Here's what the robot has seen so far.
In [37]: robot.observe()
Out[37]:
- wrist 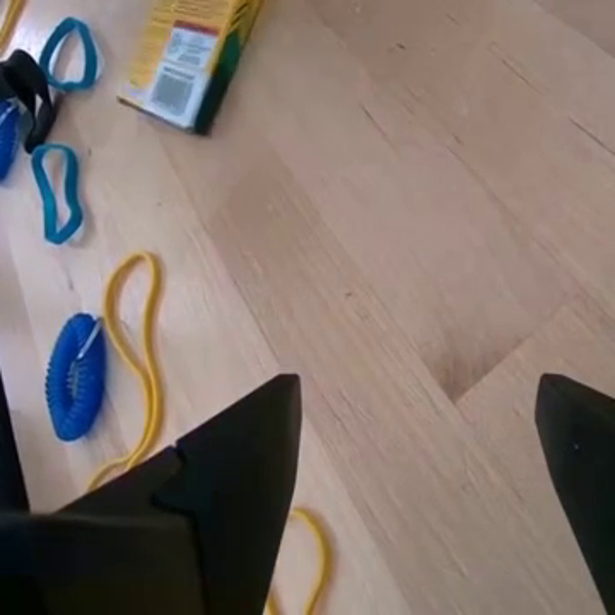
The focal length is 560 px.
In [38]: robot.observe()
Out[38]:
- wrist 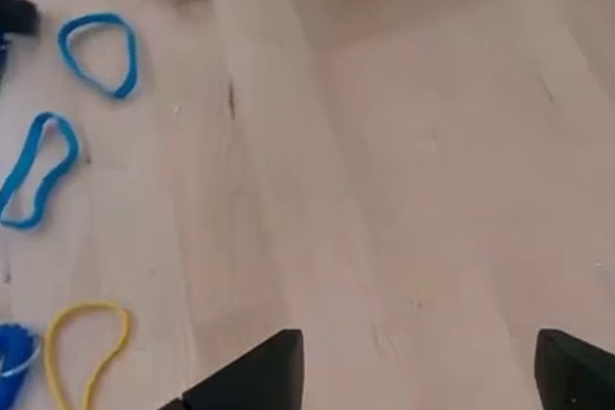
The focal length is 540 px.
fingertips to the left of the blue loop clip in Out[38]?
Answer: no
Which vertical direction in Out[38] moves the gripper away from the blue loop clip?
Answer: down
